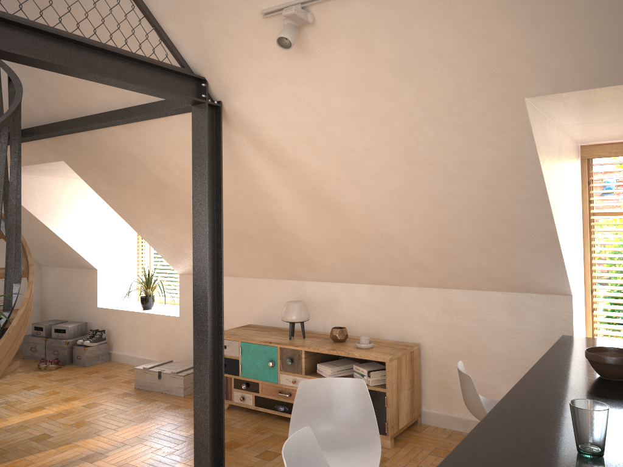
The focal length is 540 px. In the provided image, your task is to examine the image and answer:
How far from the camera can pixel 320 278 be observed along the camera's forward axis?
481cm

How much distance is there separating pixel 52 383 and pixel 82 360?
25.9 inches

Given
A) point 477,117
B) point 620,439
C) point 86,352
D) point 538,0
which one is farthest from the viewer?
point 86,352

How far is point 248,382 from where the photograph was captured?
4.54 metres

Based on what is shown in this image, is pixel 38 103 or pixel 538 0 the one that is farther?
pixel 38 103

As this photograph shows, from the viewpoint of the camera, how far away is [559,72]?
246 centimetres

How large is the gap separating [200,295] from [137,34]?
162 cm

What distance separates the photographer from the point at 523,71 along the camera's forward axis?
8.26ft

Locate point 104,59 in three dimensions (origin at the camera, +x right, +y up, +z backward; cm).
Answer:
(-107, 78, -278)

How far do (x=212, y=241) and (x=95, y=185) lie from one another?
2098 millimetres

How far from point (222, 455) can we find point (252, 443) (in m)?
0.61

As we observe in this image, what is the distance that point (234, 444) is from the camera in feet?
12.9

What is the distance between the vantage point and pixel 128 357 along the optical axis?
6.30m

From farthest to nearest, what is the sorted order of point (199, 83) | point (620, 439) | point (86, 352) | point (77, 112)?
point (86, 352), point (77, 112), point (199, 83), point (620, 439)

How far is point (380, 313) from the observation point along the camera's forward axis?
178 inches

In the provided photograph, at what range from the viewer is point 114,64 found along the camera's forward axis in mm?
2837

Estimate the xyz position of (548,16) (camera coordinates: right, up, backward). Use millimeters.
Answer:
(1001, 822, -2276)

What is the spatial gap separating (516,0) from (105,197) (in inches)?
159

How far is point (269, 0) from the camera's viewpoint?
271 cm

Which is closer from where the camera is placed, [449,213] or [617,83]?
[617,83]

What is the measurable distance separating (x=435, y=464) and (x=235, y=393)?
1.82 metres

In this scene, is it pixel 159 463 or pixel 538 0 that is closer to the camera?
pixel 538 0

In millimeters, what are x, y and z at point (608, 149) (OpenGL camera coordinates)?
(2241, 459, -4073)
